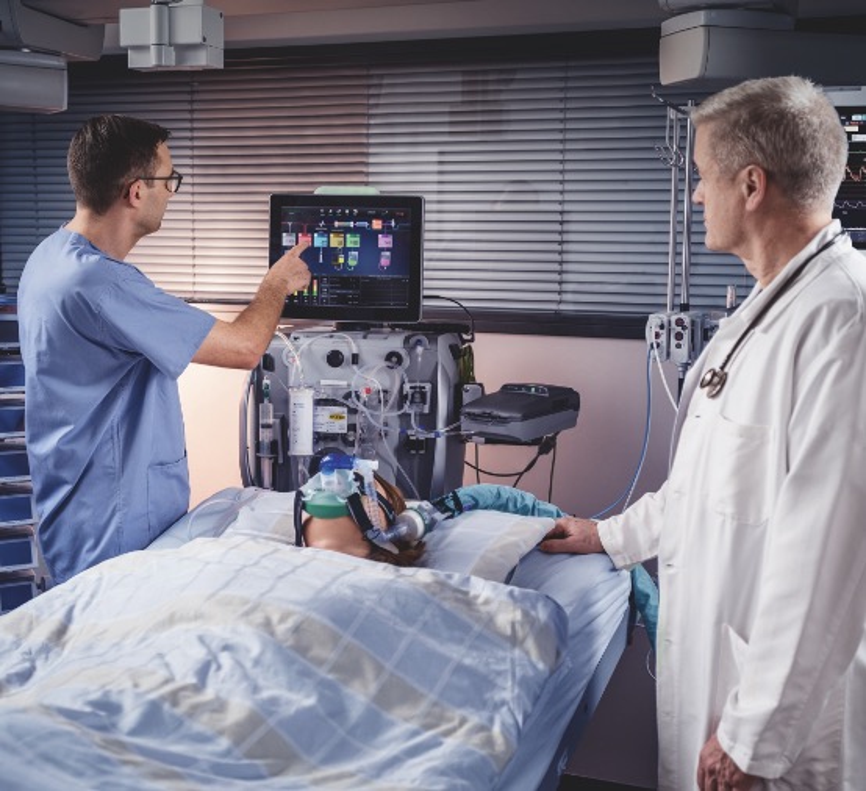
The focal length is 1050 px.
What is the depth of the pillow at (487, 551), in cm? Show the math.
Endpoints: (420, 565), (554, 520)
Real span: about 31.9 cm
Span in the image = sqrt((554 - 420)^2 + (565 - 520)^2) = 141 px
Depth = focal length * real span / span in the image = 1050 * 31.9 / 141 = 237.6 cm
